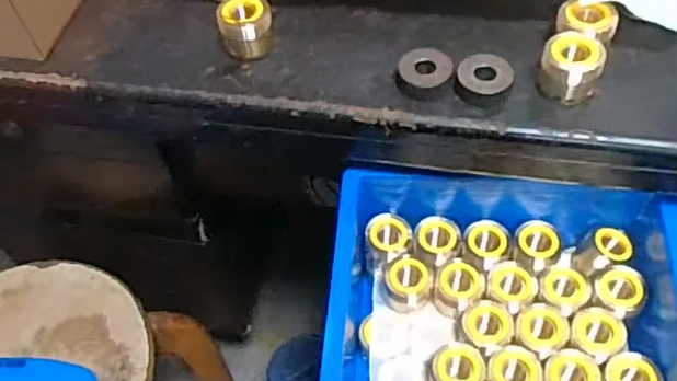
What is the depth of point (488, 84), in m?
0.493
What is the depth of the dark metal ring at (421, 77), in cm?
50.8
